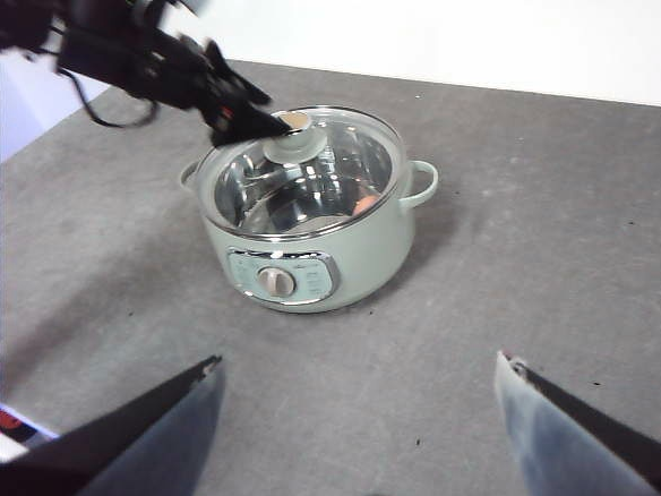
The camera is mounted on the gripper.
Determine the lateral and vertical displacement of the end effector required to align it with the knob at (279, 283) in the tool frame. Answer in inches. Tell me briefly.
You'd move 3.7 in left and 5.2 in down.
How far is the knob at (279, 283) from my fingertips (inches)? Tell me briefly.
It measures 16.1 in.
